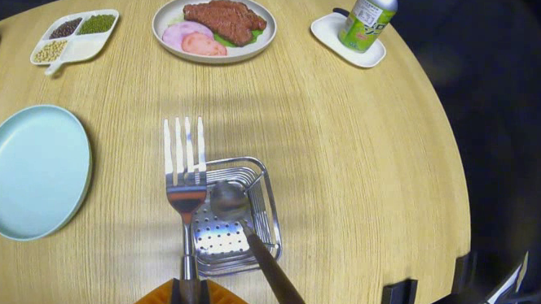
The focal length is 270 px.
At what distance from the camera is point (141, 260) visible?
25.3 centimetres

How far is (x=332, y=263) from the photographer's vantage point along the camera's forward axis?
297mm

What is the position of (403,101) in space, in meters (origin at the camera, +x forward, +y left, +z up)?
(0.423, -0.241, 0.104)

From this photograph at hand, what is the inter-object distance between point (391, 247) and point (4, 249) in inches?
21.50

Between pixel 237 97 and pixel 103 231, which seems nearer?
pixel 103 231

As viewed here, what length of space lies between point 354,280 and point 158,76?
41.8cm

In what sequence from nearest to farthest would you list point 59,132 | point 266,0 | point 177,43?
point 59,132
point 177,43
point 266,0

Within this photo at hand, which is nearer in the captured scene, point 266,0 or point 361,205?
point 361,205

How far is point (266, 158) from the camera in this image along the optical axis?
1.081 feet

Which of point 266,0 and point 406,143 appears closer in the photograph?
point 406,143

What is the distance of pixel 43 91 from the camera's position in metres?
0.305

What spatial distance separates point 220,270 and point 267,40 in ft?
1.245

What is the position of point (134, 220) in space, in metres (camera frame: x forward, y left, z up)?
(0.269, 0.154, -0.091)

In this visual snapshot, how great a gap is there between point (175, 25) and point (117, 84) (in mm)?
150

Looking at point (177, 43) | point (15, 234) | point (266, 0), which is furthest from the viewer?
point (266, 0)

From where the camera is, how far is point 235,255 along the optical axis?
0.270 m

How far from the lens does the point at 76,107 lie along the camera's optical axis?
30.6cm

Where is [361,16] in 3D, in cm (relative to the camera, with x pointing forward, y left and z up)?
(35.9, -16.4, 24.5)

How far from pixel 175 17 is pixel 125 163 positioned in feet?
1.027

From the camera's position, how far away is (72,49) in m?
0.335

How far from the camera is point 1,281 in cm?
18.4

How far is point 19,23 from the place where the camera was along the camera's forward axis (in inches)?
14.18

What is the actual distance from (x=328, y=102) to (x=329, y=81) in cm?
4.6
